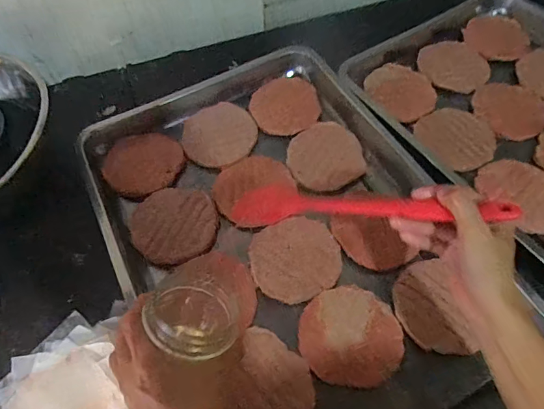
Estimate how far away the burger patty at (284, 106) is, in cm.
65.6
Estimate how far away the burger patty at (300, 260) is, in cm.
52.4
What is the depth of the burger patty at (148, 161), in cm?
61.0
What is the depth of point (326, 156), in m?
0.602
